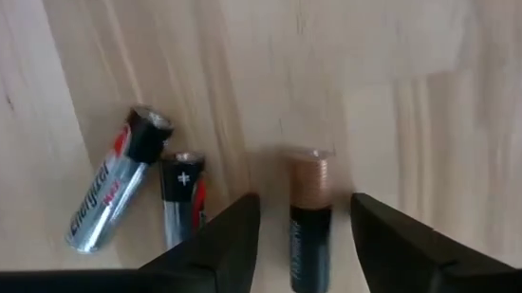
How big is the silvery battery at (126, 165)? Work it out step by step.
Real span: about 5.2 cm
Opposite edges: (80, 251), (155, 113)
Span in pixels = sqrt((155 - 80)^2 + (251 - 113)^2) = 157 px
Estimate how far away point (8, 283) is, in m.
0.033
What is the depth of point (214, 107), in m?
0.102
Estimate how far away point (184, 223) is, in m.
0.100
